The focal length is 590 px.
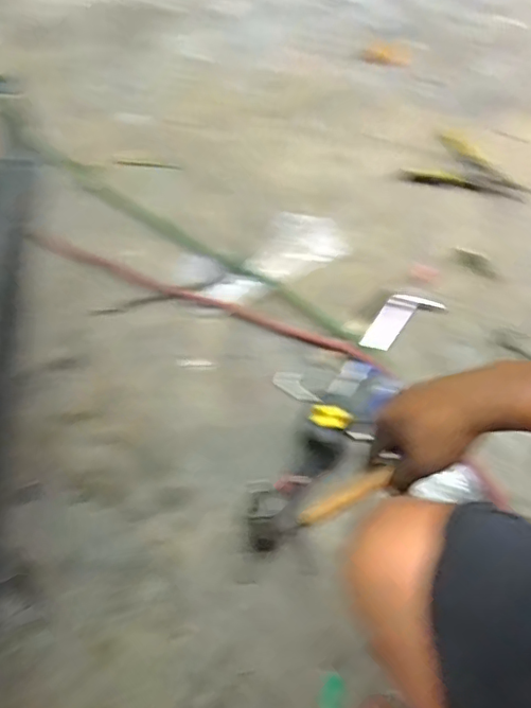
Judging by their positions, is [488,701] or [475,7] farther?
[475,7]

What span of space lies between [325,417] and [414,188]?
60.7 centimetres

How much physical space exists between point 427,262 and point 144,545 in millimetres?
685

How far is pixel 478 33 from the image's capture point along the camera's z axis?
147.7cm

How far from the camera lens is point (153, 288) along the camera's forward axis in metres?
1.07

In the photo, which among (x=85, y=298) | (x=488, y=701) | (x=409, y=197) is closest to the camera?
(x=488, y=701)

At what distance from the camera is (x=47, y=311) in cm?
100.6

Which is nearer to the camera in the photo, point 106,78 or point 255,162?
point 255,162

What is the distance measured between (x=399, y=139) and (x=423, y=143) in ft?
0.18

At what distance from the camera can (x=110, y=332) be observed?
39.75 inches

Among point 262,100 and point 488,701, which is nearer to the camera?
point 488,701

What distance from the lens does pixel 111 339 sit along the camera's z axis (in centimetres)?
100.5

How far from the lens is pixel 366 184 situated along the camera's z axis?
1.24m

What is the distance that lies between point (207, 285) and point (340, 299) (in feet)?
0.79

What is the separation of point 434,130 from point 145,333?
2.358 ft

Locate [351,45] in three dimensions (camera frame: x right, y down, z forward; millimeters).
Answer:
(199, -717, 1401)

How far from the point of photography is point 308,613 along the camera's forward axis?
78.5cm

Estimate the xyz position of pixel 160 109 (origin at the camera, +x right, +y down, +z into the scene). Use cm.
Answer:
(-24.2, -56.1, 137.4)

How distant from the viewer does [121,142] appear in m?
1.35

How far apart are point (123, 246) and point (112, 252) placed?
25mm

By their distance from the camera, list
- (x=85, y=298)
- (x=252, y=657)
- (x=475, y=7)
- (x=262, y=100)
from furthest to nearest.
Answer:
(x=475, y=7)
(x=262, y=100)
(x=85, y=298)
(x=252, y=657)

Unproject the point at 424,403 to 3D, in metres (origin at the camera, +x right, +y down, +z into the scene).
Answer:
(0.130, 0.040, 0.484)

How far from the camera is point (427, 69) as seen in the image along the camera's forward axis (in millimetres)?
1404
